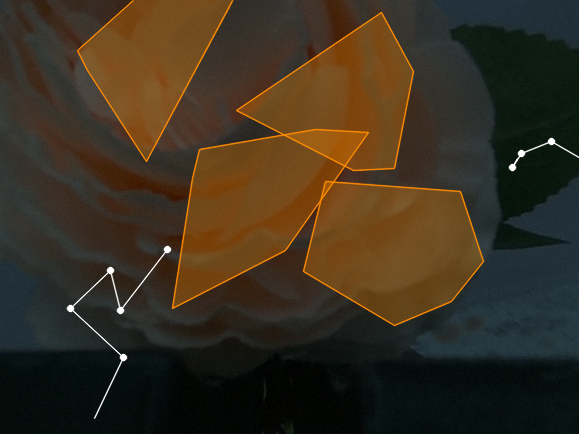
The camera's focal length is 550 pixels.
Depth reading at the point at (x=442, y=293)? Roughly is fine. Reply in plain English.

The camera depth at the point at (x=442, y=293) is 7 centimetres.

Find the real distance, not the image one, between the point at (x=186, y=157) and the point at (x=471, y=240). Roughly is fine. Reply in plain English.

Going straight from the point at (x=186, y=157) to the point at (x=471, y=240) covers 4 centimetres.

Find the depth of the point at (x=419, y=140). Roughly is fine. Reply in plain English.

The camera depth at the point at (x=419, y=140) is 7 centimetres.

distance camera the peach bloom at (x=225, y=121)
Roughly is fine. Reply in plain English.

By my estimate, the peach bloom at (x=225, y=121) is 7 centimetres from the camera.

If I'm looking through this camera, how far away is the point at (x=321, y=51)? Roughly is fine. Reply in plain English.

Measured from the camera, the point at (x=321, y=51) is 7 centimetres away.

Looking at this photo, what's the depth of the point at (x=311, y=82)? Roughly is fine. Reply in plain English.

The range from the camera to the point at (x=311, y=82) is 7 centimetres.

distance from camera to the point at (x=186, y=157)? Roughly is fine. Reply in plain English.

The point at (x=186, y=157) has a depth from the camera of 6 centimetres.

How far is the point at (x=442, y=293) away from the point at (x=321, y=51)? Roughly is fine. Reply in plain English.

The point at (x=321, y=51) lies at a distance from the point at (x=442, y=293) of about 3 centimetres.

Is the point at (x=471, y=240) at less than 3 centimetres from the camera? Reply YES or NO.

NO

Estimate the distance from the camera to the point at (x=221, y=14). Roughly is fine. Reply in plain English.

Seen from the camera, the point at (x=221, y=14) lies at a depth of 6 centimetres.

